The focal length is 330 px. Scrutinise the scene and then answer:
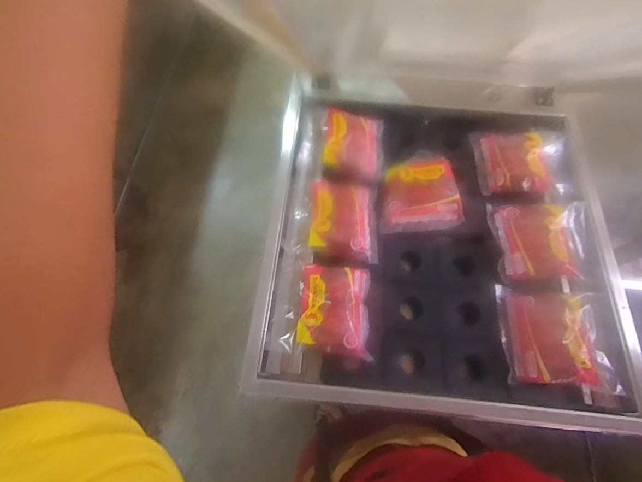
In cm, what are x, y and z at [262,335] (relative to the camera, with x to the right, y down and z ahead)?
(-8.8, 14.2, 49.7)

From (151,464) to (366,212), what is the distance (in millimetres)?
496

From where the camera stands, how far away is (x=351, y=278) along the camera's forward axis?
1.694 feet

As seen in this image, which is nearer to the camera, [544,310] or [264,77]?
[544,310]

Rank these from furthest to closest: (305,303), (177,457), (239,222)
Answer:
(239,222)
(177,457)
(305,303)

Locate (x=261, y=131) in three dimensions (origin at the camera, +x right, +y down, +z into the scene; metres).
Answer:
(-0.324, -0.593, 1.787)

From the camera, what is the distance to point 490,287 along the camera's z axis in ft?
1.799

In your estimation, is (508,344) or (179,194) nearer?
(508,344)

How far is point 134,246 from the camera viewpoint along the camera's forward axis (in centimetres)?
143.9

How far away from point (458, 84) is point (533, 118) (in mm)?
162

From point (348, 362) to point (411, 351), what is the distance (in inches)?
4.08

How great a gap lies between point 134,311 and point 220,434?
556mm

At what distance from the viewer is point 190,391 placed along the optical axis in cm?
122.6

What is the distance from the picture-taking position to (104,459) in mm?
113

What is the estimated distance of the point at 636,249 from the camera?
1.500 meters

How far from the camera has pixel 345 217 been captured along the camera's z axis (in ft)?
1.837

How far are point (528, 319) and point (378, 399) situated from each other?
262 mm

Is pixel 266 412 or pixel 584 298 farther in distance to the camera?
pixel 266 412

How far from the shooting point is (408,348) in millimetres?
528

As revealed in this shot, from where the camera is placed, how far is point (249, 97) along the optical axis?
1747 mm

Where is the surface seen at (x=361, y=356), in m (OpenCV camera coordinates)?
(0.059, 0.169, 0.483)

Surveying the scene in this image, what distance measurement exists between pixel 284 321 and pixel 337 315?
86 mm

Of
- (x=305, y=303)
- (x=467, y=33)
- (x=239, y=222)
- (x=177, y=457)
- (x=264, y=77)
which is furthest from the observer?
(x=264, y=77)
